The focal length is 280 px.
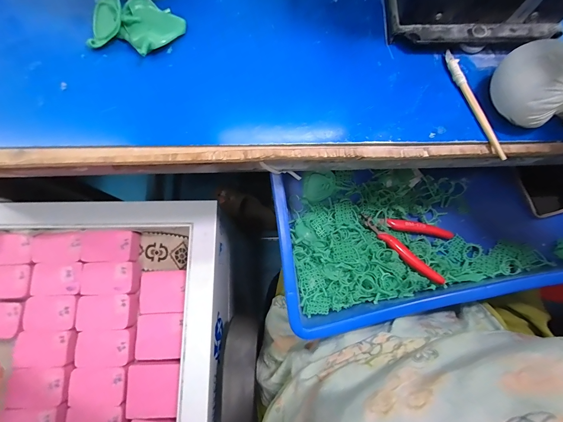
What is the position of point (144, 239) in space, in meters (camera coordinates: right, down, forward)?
(-0.216, 0.045, 0.436)

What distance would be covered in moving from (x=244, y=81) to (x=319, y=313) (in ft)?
0.947

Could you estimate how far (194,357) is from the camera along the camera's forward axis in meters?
0.358

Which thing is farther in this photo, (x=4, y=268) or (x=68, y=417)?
(x=4, y=268)

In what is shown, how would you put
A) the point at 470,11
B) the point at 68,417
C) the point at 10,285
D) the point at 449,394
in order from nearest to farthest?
the point at 449,394 → the point at 470,11 → the point at 68,417 → the point at 10,285

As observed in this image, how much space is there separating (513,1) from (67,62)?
418 millimetres

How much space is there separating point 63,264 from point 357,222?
42.3cm

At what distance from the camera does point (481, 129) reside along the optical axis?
0.253 metres

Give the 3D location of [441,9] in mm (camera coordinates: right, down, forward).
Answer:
(143, -180, 247)

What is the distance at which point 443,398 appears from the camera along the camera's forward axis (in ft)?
0.625

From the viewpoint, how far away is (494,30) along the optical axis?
26.0 cm

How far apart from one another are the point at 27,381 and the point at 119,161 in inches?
13.66

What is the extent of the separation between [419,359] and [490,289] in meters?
0.134

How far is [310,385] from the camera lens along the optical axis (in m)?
0.288

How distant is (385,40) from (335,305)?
0.292 meters

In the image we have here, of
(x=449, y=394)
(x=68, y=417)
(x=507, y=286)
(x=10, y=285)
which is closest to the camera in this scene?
(x=449, y=394)

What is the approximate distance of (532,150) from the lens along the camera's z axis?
0.252m

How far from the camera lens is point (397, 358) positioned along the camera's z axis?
10.17 inches

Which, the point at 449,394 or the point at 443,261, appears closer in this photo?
the point at 449,394

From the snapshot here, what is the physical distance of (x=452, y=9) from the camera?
24.7 cm

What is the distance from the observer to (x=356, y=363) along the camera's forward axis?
0.265 meters

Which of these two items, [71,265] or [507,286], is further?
[71,265]

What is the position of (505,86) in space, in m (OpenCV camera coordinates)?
(0.187, -0.104, 0.231)
